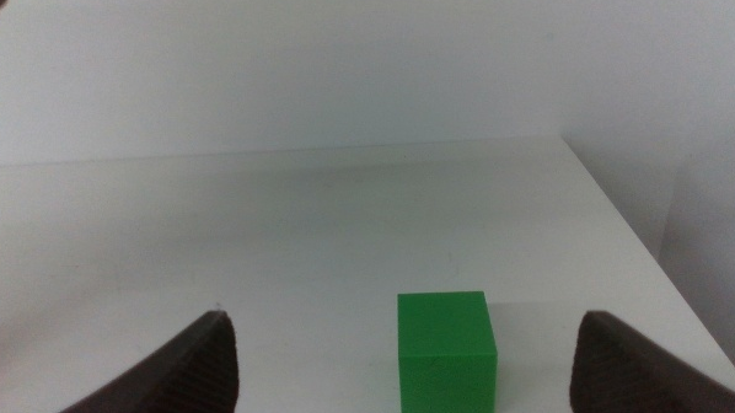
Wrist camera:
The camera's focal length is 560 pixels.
### In this image, is the spot at pixel (x=554, y=9) over 44 centimeters away from the camera?
Yes.

### The green cube at pixel (x=445, y=352) vs the spot at pixel (x=221, y=139), which is nearer the lens? Reply in plain English.
Looks like the green cube at pixel (x=445, y=352).

### The spot at pixel (x=227, y=27) is how far from the camera? Reply in plain English.
Around 58.6 centimeters.

### Check the photo: how much farther is the spot at pixel (x=237, y=141) than the spot at pixel (x=382, y=390)? Reply in plain English.
Estimated 30.7 centimeters.

### depth of the spot at pixel (x=227, y=58)
Reply in plain English.
The depth is 60.3 centimeters.

### What's the range from the camera to the spot at pixel (x=570, y=92)? Reply in plain English.
It's about 62.3 centimeters away.

### Work out how far the spot at pixel (x=382, y=390) is from the green cube at pixel (x=445, y=352). Reply in plain English.
I'd say 7.5 centimeters.

